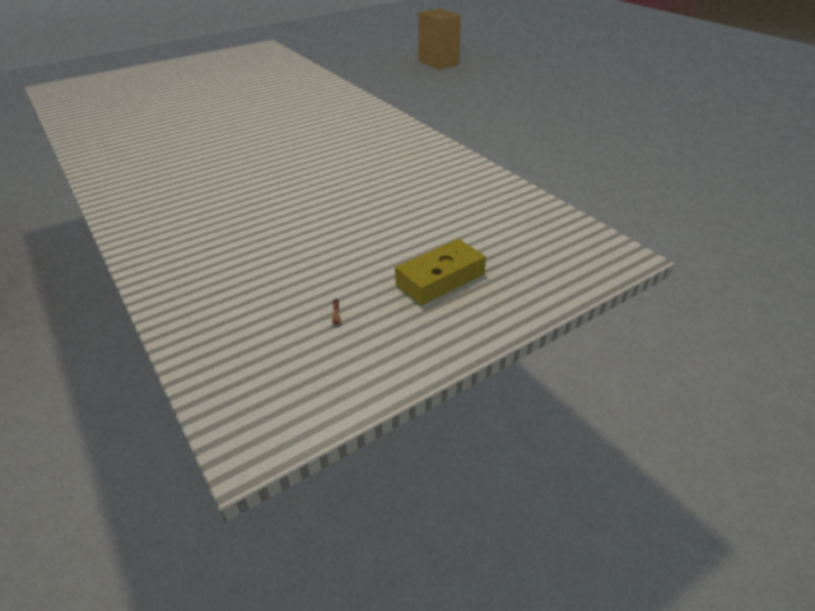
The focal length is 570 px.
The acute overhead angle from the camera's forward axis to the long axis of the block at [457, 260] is 54 deg.
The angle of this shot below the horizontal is 40 deg.
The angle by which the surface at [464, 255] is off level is 0 deg.
